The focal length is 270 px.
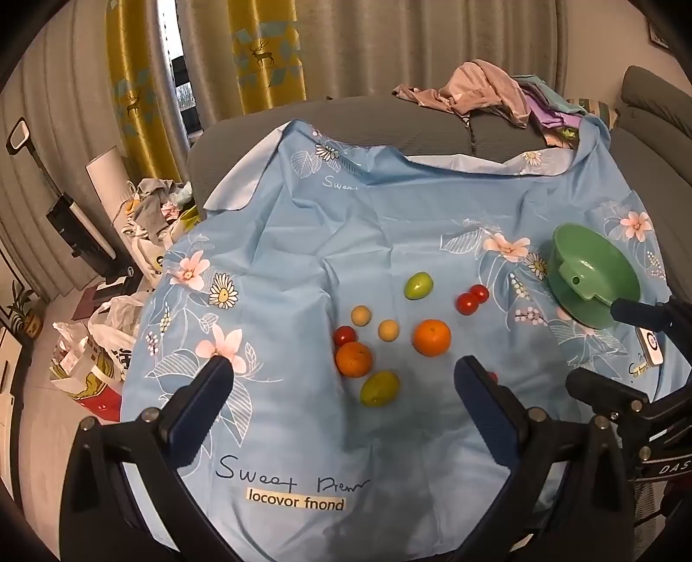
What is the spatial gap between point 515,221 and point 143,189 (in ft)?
2.988

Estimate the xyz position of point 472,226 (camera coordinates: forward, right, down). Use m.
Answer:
(0.465, 0.244, -0.109)

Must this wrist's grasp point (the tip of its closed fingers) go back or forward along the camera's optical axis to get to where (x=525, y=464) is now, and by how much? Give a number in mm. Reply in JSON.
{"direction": "back", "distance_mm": 87}

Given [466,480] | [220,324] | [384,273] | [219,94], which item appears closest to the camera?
[466,480]

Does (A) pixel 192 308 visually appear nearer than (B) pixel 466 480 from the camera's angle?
No

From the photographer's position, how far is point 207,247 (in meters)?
0.468

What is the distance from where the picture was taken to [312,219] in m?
0.513

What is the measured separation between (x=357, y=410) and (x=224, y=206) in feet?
1.861

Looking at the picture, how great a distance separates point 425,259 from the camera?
40.4 centimetres

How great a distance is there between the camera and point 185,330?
1.130ft

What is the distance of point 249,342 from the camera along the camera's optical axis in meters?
0.330

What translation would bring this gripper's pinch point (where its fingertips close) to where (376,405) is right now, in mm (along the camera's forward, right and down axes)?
(123, 30, 93)

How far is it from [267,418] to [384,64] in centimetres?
113.6

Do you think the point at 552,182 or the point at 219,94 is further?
the point at 219,94

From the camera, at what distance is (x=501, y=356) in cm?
28.6

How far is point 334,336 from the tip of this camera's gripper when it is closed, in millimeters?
188

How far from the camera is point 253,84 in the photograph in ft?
2.414

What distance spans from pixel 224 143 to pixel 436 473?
0.754m

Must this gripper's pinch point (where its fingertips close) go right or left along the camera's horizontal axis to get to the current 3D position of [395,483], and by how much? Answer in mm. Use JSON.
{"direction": "right", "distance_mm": 45}

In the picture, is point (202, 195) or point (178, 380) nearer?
point (178, 380)

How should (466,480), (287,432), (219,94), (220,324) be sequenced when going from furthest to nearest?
(219,94) → (220,324) → (287,432) → (466,480)

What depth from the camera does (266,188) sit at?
1.901ft

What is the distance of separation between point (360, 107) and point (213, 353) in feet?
2.082

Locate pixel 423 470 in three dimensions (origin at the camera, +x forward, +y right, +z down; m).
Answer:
(0.198, 0.073, 0.178)

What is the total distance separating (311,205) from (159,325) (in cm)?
36.9

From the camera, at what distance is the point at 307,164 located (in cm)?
56.8

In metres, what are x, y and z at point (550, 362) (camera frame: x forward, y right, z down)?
(0.240, 0.247, 0.096)
